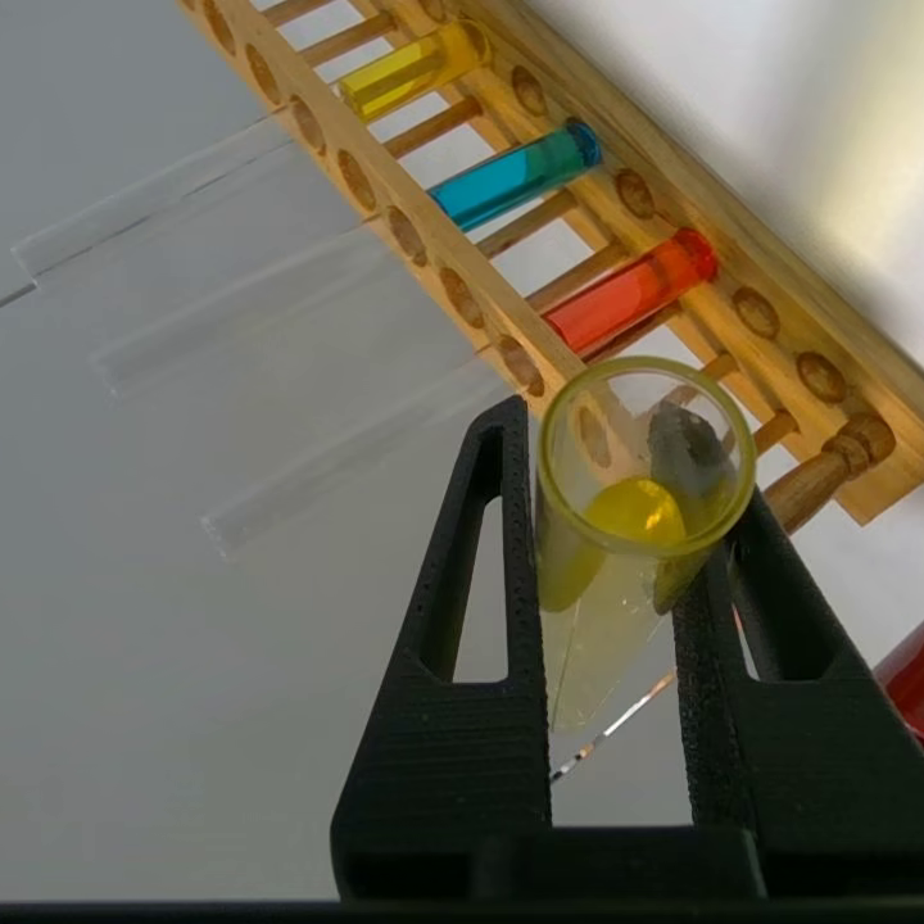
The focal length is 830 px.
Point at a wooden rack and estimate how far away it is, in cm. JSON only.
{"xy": [845, 402], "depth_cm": 25.7}
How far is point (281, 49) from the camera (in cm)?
27.6
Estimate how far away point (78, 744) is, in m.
0.40
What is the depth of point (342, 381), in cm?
47.0
